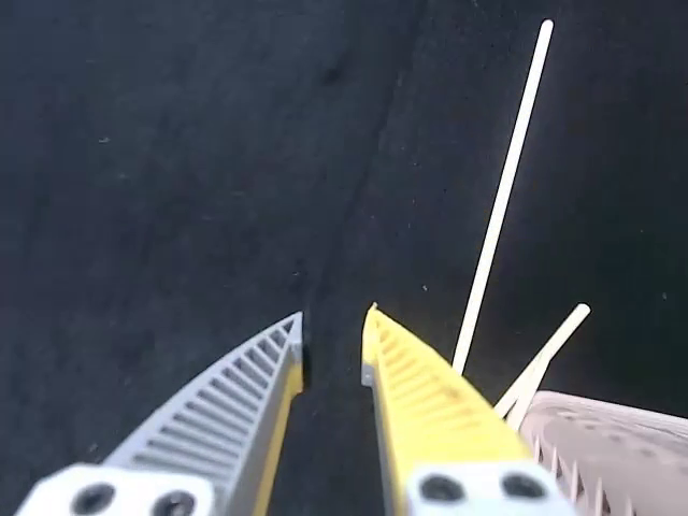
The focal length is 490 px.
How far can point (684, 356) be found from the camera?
235 millimetres

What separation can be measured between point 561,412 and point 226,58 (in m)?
0.24

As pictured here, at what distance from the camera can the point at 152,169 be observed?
0.792ft

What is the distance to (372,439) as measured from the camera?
22.6cm

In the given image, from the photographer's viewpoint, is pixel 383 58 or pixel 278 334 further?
pixel 383 58

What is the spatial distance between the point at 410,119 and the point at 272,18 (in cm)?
8.8

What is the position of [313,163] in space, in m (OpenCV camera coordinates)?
(-0.009, -0.044, 0.243)

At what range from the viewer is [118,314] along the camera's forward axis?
0.764ft

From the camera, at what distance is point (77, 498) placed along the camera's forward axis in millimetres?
69

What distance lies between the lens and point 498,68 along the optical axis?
0.824 ft

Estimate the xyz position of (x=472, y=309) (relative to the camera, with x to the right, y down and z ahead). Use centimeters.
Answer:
(6.8, 2.7, 23.6)

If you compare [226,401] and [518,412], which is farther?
[518,412]

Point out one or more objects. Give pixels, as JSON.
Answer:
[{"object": "basket", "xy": [613, 431]}]

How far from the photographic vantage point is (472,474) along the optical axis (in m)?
0.07

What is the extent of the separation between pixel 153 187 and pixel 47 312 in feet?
0.25

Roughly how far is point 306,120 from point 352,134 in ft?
0.08

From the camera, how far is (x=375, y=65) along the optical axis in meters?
0.25

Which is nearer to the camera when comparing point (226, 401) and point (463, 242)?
point (226, 401)
